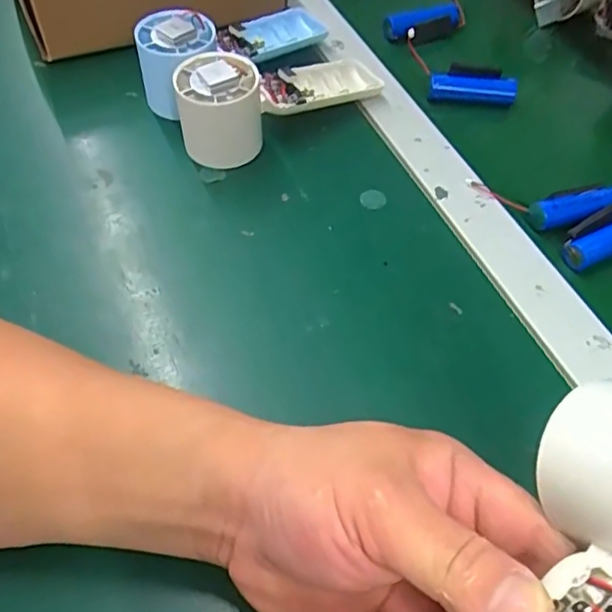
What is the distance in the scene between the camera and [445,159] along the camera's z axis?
0.41 meters

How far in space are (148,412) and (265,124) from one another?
0.25 m

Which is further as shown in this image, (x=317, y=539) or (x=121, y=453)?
(x=121, y=453)

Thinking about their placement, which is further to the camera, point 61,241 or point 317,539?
point 61,241

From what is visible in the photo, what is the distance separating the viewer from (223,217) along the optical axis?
1.224ft

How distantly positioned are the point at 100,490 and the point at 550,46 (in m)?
0.54

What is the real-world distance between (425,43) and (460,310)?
27.7cm

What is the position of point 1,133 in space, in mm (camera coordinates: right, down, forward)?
(-208, -118, 409)

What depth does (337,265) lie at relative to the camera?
35.7cm

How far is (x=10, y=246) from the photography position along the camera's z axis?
35.6cm

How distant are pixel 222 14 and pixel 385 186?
22.4 cm

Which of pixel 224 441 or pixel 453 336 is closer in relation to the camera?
pixel 224 441

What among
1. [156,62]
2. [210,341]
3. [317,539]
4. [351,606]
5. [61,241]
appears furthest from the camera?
[156,62]

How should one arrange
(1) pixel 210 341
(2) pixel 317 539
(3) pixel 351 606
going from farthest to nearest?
(1) pixel 210 341 → (3) pixel 351 606 → (2) pixel 317 539

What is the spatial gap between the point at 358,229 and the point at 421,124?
0.356ft

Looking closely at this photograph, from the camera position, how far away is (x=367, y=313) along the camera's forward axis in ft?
1.12

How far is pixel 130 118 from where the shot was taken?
17.02 inches

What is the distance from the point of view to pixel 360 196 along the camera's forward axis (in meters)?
0.39

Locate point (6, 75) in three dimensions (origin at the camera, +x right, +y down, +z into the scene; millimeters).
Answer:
(-225, -173, 449)

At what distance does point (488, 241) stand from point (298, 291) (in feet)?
0.41

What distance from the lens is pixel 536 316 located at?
1.120 feet

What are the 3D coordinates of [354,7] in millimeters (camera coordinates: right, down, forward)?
(48, -297, 594)

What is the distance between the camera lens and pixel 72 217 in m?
0.37
